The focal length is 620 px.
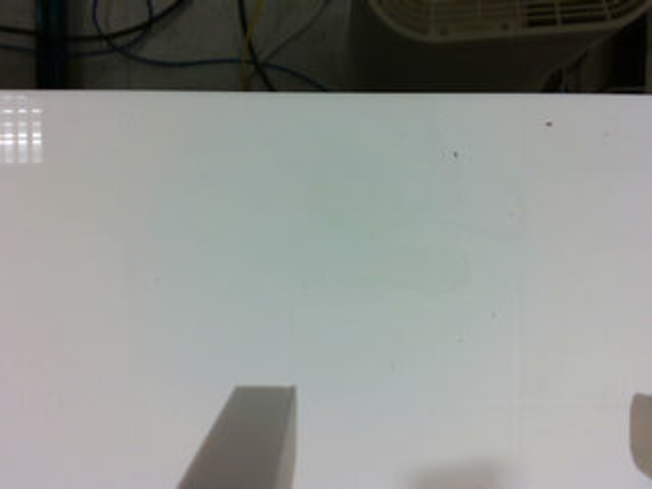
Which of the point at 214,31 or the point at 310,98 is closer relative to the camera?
the point at 310,98

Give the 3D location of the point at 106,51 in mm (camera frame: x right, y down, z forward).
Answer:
(-394, -341, 1124)

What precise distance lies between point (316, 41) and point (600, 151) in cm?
88.6

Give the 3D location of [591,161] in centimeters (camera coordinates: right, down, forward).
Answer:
(12.6, -3.9, 30.0)

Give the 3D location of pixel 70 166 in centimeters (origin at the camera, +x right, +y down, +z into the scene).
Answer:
(-12.4, -3.7, 30.3)

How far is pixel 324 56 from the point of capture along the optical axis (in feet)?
3.66

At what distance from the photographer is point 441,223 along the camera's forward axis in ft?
0.99

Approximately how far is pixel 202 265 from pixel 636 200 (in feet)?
0.69

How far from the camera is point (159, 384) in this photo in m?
0.31

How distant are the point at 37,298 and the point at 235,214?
10.4 cm

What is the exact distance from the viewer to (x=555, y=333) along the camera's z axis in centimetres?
30.3

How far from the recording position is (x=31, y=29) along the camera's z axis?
111.2 cm

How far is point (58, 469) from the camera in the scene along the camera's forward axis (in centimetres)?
30.7

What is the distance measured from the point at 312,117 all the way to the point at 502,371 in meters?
0.15

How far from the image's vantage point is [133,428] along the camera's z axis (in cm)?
30.7

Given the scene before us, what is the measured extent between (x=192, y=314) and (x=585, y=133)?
208 millimetres

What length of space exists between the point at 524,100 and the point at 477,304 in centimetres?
10.0

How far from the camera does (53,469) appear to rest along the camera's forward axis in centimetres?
30.7

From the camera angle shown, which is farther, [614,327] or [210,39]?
[210,39]

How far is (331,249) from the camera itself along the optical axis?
0.30 metres

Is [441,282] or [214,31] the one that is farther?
[214,31]
